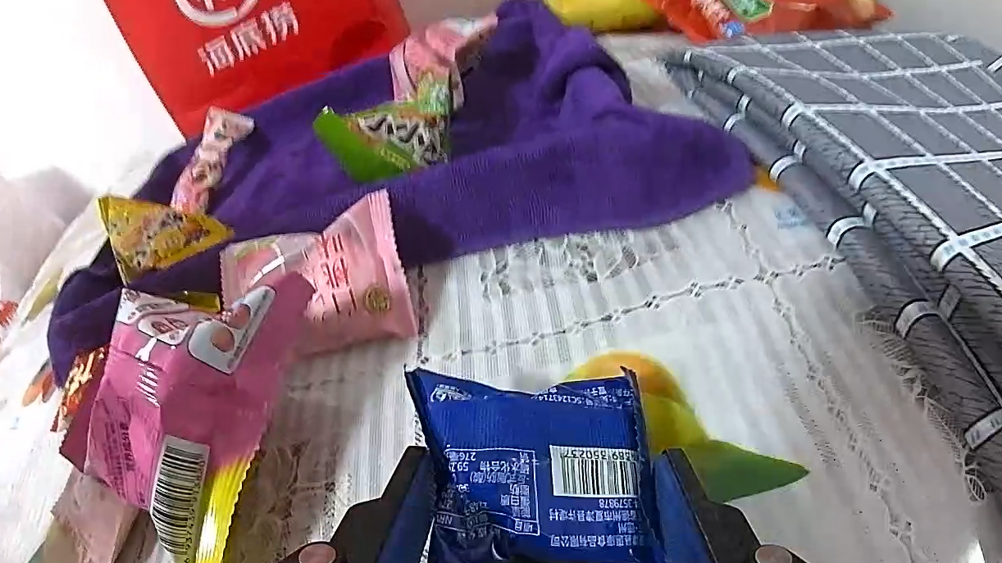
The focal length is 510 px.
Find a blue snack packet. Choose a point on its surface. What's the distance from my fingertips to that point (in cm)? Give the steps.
Where the fingertips would meet: pixel (550, 470), depth ≈ 12.9 cm
Blue snack packet: pixel (551, 474), depth ≈ 10.6 cm
Ahead = object depth − fingertip depth = 10.6 − 12.9 = -2.3 cm
Right of the fingertips ≈ 0.0 cm
Down from the fingertips ≈ -0.6 cm
Straight-line distance = √(ahead² + right² + down²) = √((-2.3)² + 0.0² + (-0.6)²) = 2.4 cm
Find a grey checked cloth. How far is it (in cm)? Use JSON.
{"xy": [975, 248], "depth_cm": 11.0}
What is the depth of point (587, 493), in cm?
10.6
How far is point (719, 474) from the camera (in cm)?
12.1
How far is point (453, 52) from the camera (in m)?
0.251
